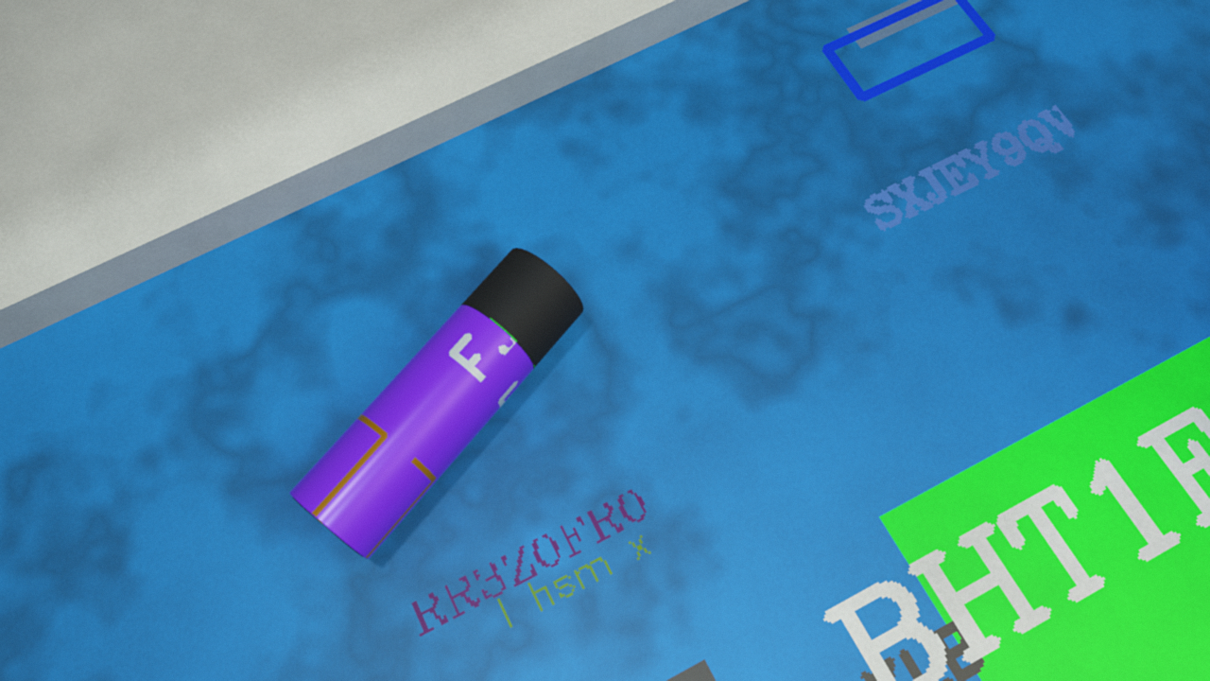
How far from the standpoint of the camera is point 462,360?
0.205 metres

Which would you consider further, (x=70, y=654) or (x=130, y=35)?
(x=130, y=35)

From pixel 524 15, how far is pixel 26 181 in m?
0.123

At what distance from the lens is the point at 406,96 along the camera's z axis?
0.238 m

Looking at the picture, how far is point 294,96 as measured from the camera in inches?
9.39

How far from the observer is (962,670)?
0.656ft

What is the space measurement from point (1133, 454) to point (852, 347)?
0.208 feet

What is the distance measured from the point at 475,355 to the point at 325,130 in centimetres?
7.2

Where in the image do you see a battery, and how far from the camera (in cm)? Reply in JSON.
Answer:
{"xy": [439, 402], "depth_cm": 20.2}

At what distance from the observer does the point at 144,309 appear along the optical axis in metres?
0.234

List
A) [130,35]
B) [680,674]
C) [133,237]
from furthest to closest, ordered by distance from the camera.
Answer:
[130,35], [133,237], [680,674]

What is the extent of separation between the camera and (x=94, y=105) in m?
0.239

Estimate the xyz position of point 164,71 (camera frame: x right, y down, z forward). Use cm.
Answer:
(-10.7, -6.5, 24.2)

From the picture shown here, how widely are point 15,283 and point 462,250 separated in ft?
0.324

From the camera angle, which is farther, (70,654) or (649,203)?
(649,203)

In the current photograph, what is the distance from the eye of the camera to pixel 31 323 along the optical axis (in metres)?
0.229

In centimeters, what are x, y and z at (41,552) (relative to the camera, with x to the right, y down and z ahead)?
(-12.0, 4.5, 21.3)

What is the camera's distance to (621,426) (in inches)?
8.67
